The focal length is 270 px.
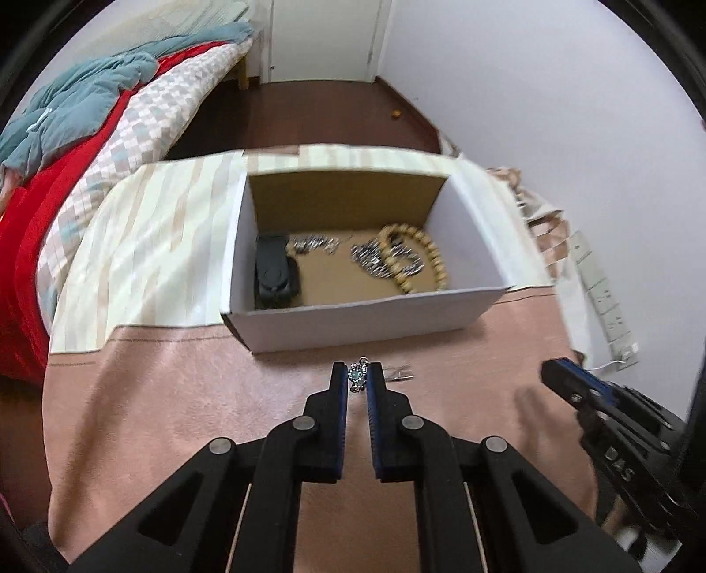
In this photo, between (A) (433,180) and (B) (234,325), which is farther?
(A) (433,180)

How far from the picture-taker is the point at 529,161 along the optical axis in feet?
2.411

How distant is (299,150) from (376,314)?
0.896ft

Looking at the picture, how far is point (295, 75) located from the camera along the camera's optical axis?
1.586 m

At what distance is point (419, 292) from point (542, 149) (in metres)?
0.884

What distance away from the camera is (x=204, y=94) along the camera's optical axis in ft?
1.719

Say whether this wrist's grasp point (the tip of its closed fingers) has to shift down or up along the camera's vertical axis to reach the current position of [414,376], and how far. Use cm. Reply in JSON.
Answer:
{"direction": "down", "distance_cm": 2.5}

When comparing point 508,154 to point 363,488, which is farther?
point 508,154

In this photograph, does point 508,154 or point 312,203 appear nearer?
point 312,203

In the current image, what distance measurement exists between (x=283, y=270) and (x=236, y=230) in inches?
1.58

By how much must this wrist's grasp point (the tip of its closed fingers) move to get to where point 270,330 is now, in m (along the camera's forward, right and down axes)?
(0.022, -0.049, -0.016)

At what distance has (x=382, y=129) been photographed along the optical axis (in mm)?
1281

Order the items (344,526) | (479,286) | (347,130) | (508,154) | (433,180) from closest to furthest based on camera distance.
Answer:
(344,526)
(479,286)
(433,180)
(508,154)
(347,130)

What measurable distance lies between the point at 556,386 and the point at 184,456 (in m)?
0.260

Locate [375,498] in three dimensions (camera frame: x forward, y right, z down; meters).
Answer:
(0.150, 0.014, 0.138)

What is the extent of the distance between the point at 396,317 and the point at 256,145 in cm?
125.5

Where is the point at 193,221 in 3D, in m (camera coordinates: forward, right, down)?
(0.232, -0.164, -0.080)

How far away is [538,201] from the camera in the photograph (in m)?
0.663

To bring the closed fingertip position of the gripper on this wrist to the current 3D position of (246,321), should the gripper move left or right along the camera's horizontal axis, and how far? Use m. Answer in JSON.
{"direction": "left", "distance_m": 0.058}

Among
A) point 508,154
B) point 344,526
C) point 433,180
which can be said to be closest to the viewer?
point 344,526

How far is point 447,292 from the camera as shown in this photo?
5.97 inches

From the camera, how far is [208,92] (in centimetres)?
60.2

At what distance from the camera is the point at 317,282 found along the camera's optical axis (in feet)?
0.737

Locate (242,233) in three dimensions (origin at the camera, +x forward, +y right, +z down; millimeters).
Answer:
(167, -76, -44)

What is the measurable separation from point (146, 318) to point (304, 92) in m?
1.970

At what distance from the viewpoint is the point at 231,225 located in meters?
0.154

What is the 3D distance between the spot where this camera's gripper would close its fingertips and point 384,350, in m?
0.078
